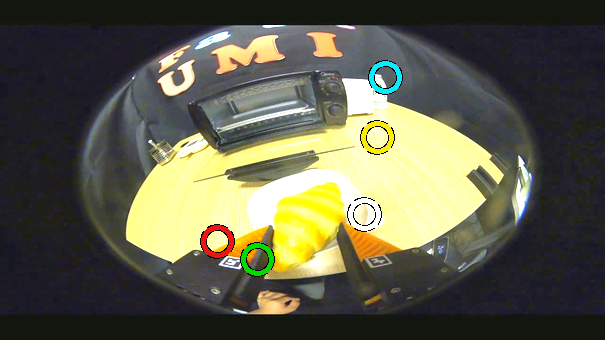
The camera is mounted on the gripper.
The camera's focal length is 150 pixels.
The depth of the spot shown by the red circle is 17.6 cm.
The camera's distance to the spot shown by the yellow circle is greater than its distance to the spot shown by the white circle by 13.7 cm.
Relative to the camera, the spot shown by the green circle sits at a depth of 8.1 cm.
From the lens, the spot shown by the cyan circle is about 68.0 cm away.
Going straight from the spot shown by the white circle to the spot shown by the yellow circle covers 22.4 cm.
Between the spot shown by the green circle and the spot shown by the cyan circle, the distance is 111.6 cm.
